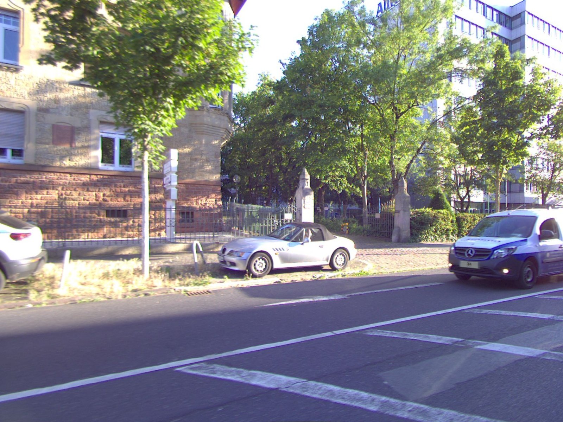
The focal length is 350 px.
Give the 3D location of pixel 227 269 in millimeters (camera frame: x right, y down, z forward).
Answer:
(-1360, 1416, 8888)

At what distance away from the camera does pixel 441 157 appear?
77.4 ft

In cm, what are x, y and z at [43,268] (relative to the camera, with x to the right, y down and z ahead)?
(-515, 120, 794)

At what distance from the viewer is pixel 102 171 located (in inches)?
588

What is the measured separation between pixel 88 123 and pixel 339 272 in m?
11.9

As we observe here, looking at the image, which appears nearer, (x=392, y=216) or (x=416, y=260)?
(x=416, y=260)

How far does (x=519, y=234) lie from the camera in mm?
7787

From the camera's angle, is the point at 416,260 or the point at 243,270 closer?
the point at 243,270

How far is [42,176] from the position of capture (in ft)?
46.0

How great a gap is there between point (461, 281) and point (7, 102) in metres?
16.4

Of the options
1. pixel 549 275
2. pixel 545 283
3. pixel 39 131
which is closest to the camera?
pixel 545 283

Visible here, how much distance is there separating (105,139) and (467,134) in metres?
19.3

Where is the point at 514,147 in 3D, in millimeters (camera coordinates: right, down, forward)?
(9652, -2517, 13681)

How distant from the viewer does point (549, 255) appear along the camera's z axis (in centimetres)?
778

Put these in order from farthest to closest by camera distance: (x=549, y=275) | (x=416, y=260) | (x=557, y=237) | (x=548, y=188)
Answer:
(x=548, y=188) > (x=416, y=260) > (x=549, y=275) > (x=557, y=237)

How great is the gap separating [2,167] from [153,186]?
5132 mm

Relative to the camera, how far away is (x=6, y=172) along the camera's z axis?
13.6m

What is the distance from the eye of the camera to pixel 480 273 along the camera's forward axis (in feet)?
29.5

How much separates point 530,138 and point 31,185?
66.8 ft

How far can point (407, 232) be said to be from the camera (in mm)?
17768

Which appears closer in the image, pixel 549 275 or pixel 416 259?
pixel 549 275

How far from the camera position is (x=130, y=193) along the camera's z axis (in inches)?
605

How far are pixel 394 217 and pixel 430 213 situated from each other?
7.75ft
